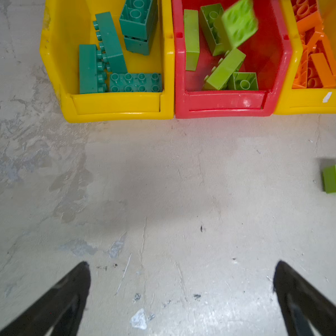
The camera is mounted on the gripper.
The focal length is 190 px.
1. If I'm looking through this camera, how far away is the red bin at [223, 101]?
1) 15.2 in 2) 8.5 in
2)
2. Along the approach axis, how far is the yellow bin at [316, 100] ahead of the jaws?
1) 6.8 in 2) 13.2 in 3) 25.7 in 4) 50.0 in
1)
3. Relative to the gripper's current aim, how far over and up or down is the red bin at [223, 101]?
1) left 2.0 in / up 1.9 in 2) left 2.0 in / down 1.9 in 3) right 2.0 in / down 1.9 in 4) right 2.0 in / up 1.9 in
4)
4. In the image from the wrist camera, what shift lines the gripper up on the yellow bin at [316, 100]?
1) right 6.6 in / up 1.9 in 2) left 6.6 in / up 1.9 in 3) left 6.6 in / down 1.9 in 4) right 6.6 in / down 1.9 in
1)
